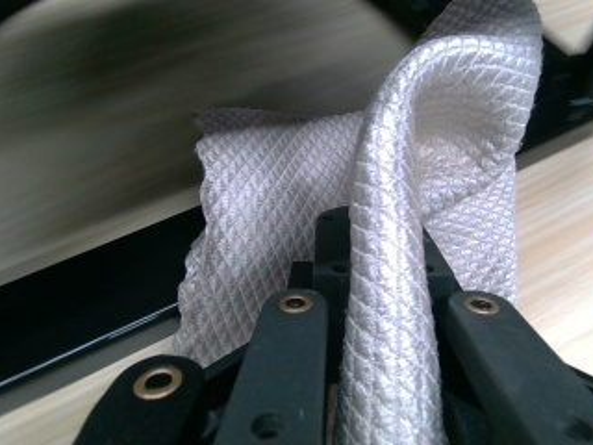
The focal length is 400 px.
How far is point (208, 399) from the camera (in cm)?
6.1
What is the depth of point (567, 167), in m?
0.141
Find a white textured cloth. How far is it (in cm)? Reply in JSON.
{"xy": [443, 117], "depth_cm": 10.3}
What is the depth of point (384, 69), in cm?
16.6
